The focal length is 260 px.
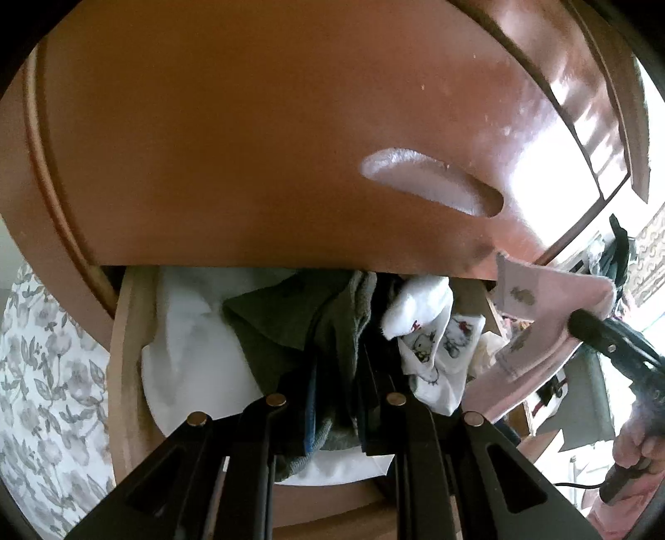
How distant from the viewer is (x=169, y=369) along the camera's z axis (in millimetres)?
109

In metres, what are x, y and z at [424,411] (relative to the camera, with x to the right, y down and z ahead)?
(0.029, 0.039, 0.069)

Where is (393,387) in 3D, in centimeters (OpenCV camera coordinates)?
(2.2, 3.6, 8.3)

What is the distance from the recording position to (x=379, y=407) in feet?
0.242

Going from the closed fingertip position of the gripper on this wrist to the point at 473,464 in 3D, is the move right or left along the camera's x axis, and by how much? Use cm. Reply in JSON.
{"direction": "right", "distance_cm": 3.7}

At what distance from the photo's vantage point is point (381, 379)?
0.291ft

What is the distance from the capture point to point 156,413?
98 millimetres

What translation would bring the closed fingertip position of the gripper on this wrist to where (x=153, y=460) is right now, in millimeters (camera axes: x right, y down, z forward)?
(-48, 12, -87)

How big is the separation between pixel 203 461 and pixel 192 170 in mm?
82

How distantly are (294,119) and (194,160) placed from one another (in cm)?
3.1

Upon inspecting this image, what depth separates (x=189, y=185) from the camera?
0.221 feet

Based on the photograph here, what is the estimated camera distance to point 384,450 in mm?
65

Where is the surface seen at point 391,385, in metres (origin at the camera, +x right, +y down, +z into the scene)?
(0.021, 0.035, 0.084)

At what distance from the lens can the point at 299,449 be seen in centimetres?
6.0

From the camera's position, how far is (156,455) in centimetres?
4.6

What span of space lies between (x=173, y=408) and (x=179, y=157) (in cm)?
11.4

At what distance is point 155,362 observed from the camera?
109 mm

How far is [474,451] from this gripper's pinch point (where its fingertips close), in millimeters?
90

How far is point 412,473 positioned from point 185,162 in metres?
0.103

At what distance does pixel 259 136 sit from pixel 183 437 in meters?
0.086
